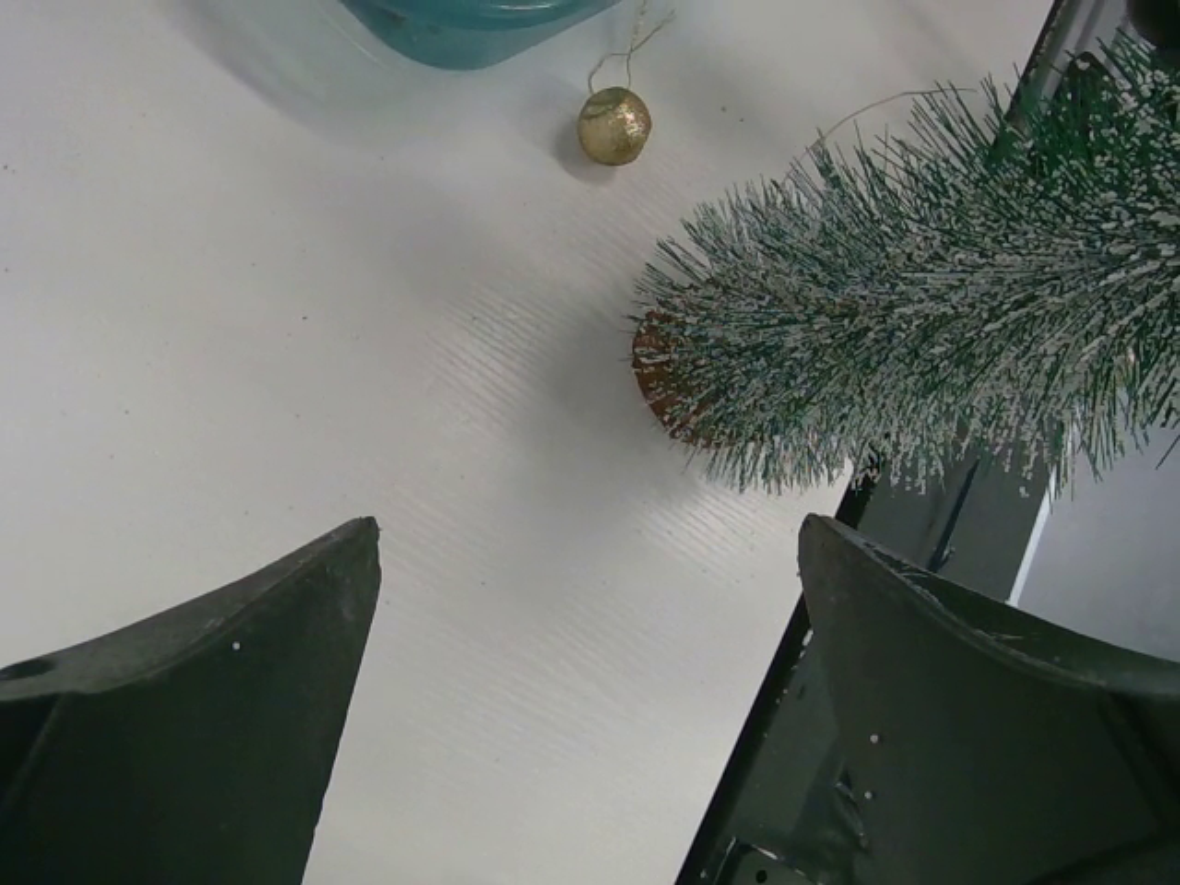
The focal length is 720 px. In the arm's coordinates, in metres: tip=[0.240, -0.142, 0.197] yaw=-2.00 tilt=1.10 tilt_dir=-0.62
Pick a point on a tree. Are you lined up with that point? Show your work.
Tree: pixel (955, 286)
Where the gripper would land if lowered vertically: (448, 559)
Error right in the picture ~ 0.110 m
Error up in the picture ~ 0.071 m
Picture right, in the arm's axes = (cos(yaw), sin(yaw)) = (cos(-2.00), sin(-2.00)) = (-0.416, -0.909)
Picture up, in the arm's axes = (-sin(yaw), cos(yaw)) = (0.909, -0.416)
Move = error right * picture right + error up * picture up = 0.110 * (-0.416, -0.909) + 0.071 * (0.909, -0.416) = (0.019, -0.130) m
Target = tip + move = (0.240, -0.142) + (0.019, -0.130) = (0.259, -0.272) m
Length of the move = sqrt(0.019**2 + (-0.130)**2) = 0.131 m
Lined up (within 0.02 m)? 0.131 >= 0.02, so no
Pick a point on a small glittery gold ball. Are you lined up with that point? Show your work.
Small glittery gold ball: pixel (613, 120)
Where the gripper would land if lowered vertically: (448, 559)
Error right in the picture ~ 0.069 m
Error up in the picture ~ 0.213 m
Picture right, in the arm's axes = (cos(yaw), sin(yaw)) = (cos(-2.00), sin(-2.00)) = (-0.416, -0.909)
Picture up, in the arm's axes = (-sin(yaw), cos(yaw)) = (0.909, -0.416)
Move = error right * picture right + error up * picture up = 0.069 * (-0.416, -0.909) + 0.213 * (0.909, -0.416) = (0.165, -0.151) m
Target = tip + move = (0.240, -0.142) + (0.165, -0.151) = (0.405, -0.293) m
Length of the move = sqrt(0.165**2 + (-0.151)**2) = 0.224 m
Lined up (within 0.02 m)? 0.224 >= 0.02, so no
